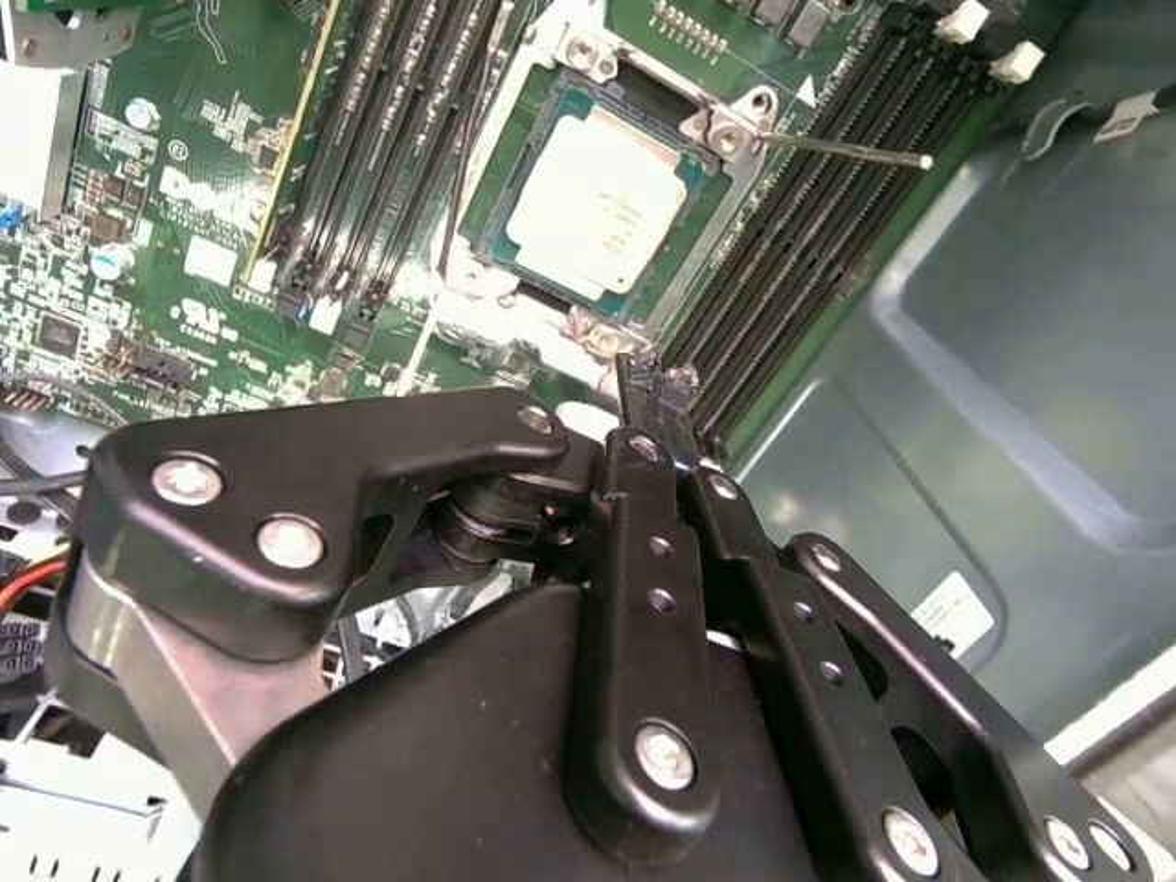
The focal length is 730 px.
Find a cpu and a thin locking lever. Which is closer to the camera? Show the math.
Cpu: pixel (605, 206), depth ~ 20.8 cm
Thin locking lever: pixel (836, 149), depth ~ 16.8 cm
Depths: 16.8 < 20.8
Closer: thin locking lever
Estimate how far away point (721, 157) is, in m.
0.210
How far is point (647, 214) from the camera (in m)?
0.210
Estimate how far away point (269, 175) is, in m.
0.206
